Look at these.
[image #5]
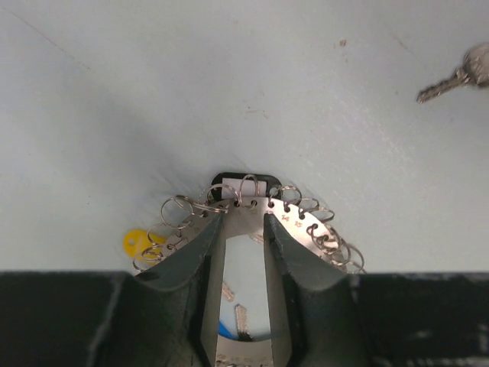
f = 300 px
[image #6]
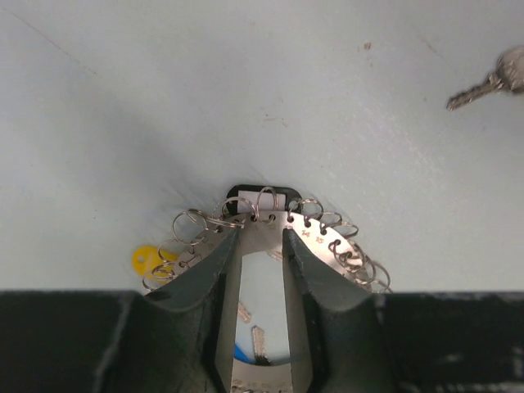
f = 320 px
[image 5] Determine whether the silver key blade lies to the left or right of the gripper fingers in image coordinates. right
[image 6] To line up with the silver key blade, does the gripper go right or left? right
